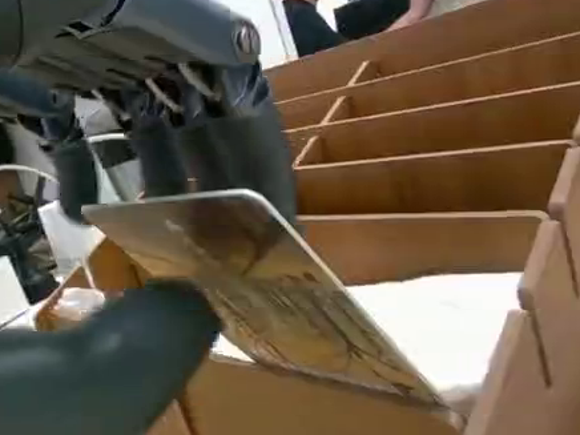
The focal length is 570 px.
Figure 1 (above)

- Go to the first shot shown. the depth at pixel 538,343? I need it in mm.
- 121 millimeters.
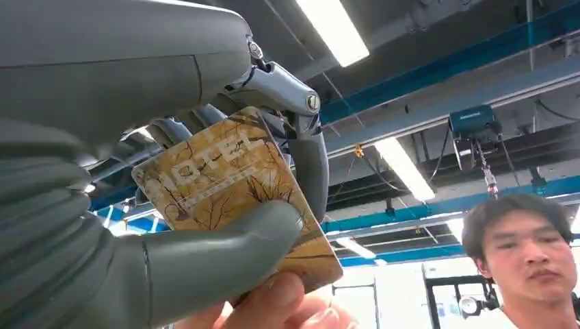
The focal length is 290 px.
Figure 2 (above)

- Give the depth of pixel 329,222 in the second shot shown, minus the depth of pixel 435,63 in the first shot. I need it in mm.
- 3334 millimeters.
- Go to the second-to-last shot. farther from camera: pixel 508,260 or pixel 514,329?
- Pixel 508,260.
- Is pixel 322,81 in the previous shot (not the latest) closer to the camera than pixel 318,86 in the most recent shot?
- Yes.
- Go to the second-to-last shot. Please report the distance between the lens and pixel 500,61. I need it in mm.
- 195 millimeters.
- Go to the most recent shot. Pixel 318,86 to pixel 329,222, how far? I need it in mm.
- 1887 millimeters.
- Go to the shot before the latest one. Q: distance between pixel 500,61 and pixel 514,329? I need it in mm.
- 111 millimeters.
